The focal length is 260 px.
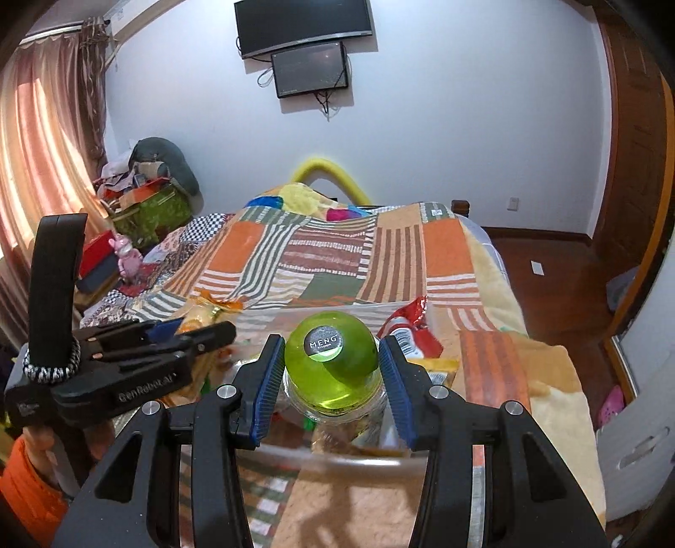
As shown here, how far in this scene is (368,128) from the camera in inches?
48.59

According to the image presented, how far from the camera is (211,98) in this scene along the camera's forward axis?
118.0 cm

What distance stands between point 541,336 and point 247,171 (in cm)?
182.3

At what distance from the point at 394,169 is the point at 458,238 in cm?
100.7

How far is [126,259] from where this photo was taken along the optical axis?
2.823 ft

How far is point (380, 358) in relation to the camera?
11.1cm

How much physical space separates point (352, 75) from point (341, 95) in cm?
12.9

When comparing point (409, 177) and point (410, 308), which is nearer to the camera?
point (410, 308)

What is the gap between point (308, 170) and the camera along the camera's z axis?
1.417 m

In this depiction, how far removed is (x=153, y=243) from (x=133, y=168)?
58.9cm

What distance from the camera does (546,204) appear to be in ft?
4.106

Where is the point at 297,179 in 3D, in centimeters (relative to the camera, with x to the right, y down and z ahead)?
(-19.2, -59.4, 145.3)

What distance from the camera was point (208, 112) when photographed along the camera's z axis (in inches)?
48.83

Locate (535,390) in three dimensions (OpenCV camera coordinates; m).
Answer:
(0.203, 0.110, 0.181)

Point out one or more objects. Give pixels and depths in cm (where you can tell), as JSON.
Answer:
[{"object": "clear bin", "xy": [337, 461]}, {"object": "green jelly cup", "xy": [331, 362], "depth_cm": 10.1}]

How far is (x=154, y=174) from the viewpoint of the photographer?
4.261 feet

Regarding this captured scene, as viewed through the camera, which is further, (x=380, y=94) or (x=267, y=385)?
(x=380, y=94)

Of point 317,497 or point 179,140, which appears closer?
point 317,497
